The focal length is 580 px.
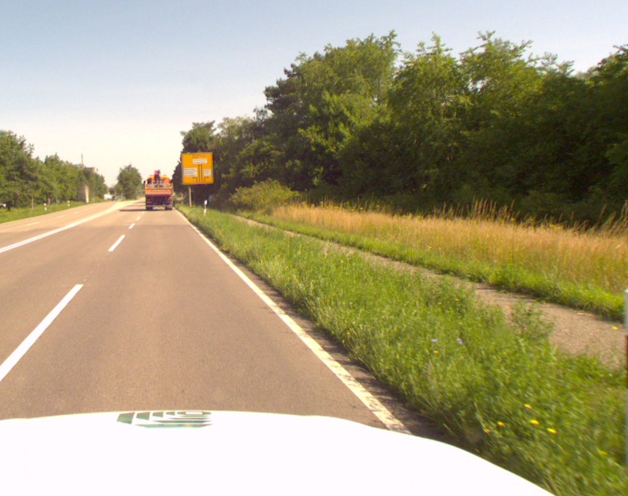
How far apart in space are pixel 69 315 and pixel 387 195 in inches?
1226

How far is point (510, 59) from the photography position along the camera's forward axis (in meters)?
31.6

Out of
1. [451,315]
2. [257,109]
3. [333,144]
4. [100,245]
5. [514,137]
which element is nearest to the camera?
[451,315]

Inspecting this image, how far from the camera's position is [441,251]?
1239 centimetres

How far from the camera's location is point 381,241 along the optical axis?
1720cm

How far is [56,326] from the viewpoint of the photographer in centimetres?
635

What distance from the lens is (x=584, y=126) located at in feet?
93.1

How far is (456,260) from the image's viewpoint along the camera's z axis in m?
12.1

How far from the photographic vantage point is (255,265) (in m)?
11.8

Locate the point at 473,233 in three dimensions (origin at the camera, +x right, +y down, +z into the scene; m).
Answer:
(3.14, -0.35, 13.76)

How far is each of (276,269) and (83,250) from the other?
7.89m

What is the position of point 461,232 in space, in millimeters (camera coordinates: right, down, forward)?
(3062, -405, 14460)

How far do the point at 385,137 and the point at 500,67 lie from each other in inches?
294

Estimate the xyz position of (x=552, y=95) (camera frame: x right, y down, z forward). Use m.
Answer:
(10.88, -7.44, 31.59)

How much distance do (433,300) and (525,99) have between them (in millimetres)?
27617

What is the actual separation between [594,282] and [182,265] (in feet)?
23.2

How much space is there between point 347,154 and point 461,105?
307 inches

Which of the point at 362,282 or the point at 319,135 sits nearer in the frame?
the point at 362,282

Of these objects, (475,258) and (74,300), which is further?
(475,258)

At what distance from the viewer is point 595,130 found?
28.6m

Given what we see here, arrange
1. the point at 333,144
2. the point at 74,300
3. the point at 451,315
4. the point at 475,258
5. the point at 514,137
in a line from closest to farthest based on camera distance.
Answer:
the point at 451,315 < the point at 74,300 < the point at 475,258 < the point at 514,137 < the point at 333,144

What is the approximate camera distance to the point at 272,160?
45.5m

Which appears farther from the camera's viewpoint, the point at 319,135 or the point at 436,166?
the point at 319,135
